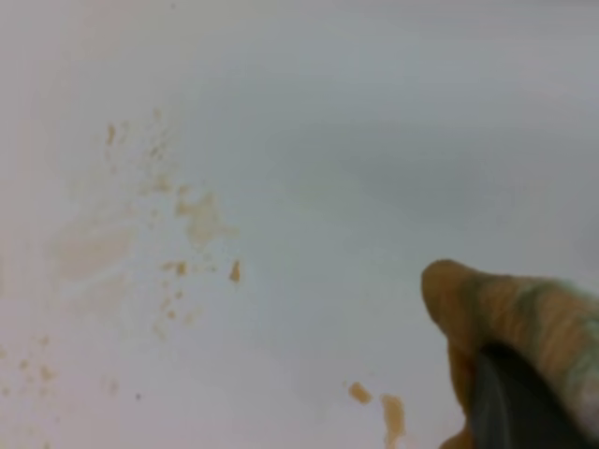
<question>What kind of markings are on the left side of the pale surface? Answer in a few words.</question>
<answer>Scattered brownish spots and smudges</answer>
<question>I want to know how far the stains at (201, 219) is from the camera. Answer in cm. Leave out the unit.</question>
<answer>33.7</answer>
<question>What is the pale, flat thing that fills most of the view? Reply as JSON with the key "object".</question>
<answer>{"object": "a pale surface"}</answer>
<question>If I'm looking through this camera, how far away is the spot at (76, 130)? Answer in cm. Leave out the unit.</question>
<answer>38.1</answer>
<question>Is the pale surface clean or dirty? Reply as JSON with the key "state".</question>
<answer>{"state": "dirty"}</answer>
